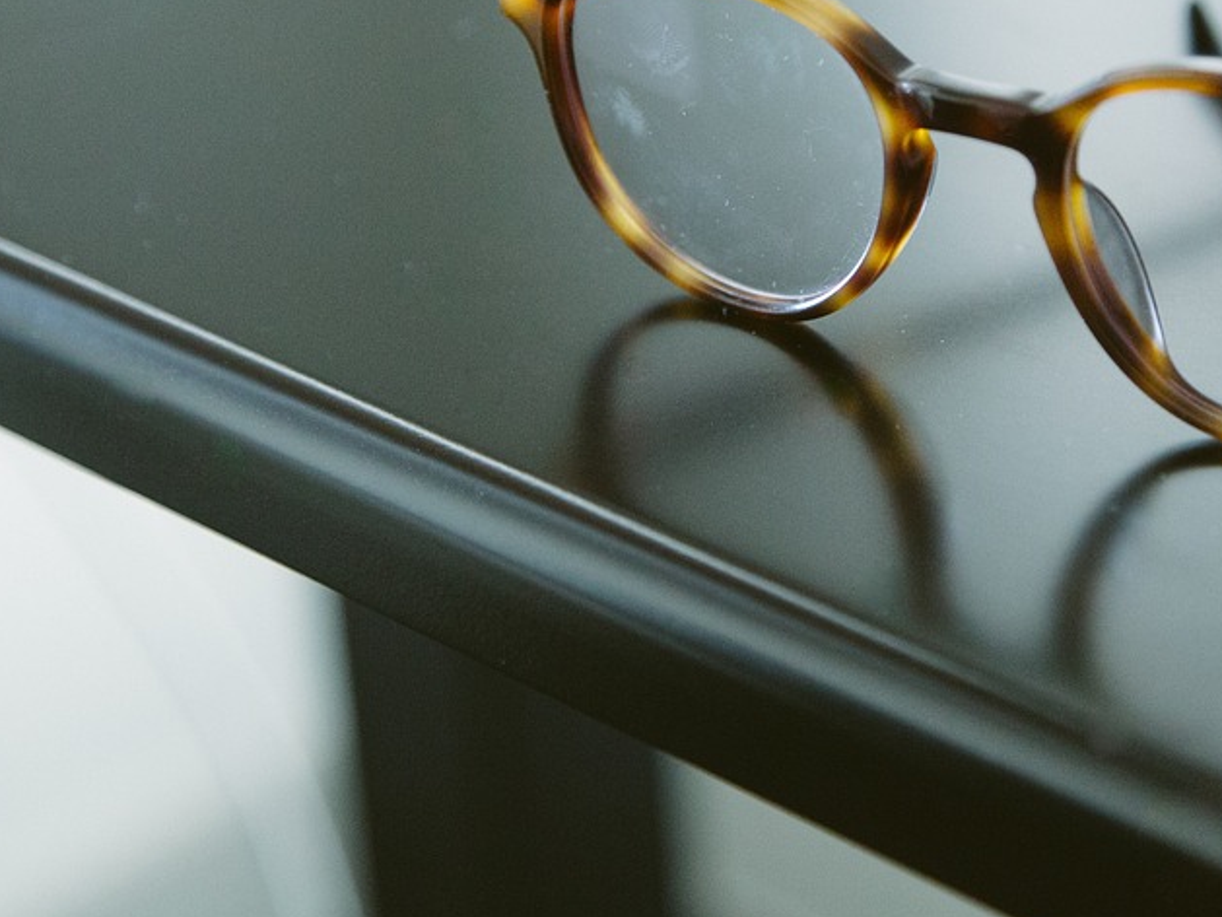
the left eyeglass lens at (729, 129)–the eyeglasses at (1131, 168) distance:
5.4cm.
the eyeglass nose bridge measured length:
1.8cm.
